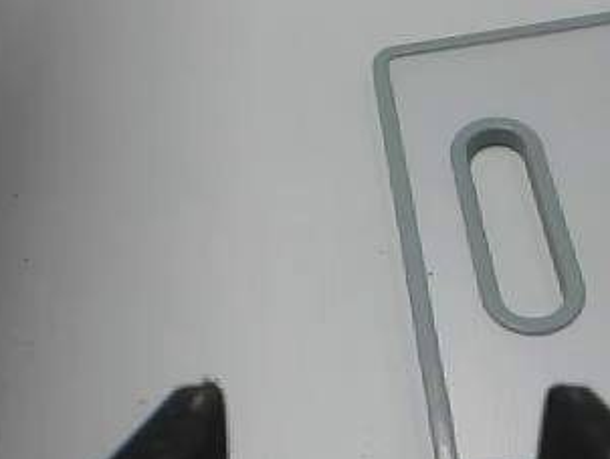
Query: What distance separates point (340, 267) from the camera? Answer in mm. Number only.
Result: 409
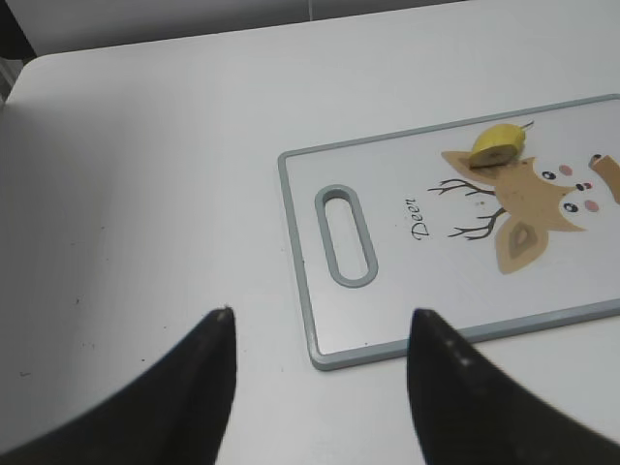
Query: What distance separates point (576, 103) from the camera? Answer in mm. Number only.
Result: 498
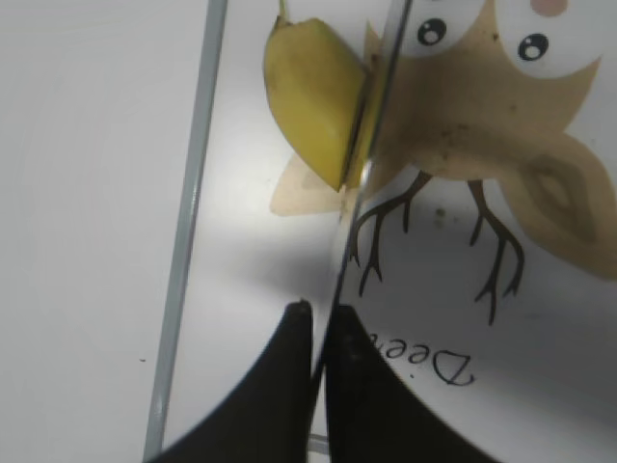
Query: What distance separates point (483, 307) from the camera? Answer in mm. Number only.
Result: 190
